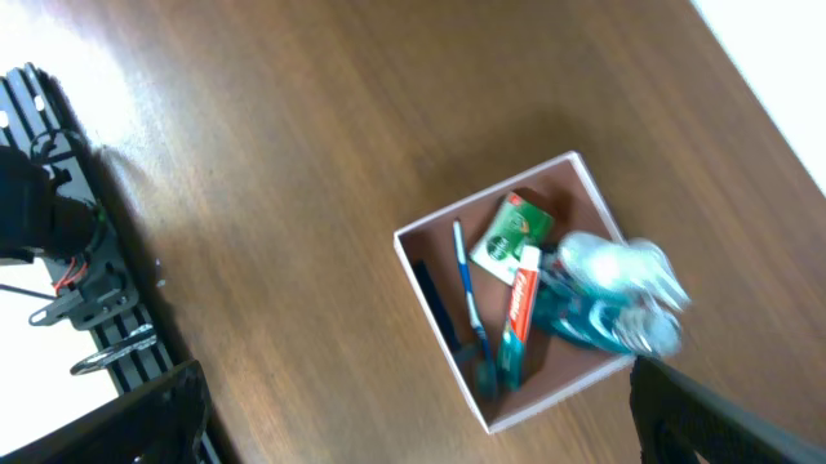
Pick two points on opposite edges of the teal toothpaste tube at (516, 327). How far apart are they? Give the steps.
Actual size ≈ 14.5 cm
Edge pixels: (506, 385), (531, 246)
Apparent size = √((531 - 506)² + (385 - 246)²) = 141 px
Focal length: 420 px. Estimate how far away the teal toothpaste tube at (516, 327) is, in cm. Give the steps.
Distance = focal length · actual size / apparent size = 420 · 14.5 / 141 = 43.2 cm
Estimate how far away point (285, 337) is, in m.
0.449
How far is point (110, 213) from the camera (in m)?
0.458
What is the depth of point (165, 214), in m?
0.463
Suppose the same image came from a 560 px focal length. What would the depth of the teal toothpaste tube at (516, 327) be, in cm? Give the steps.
Distance = focal length · actual size / apparent size = 560 · 14.5 / 141 = 57.6 cm
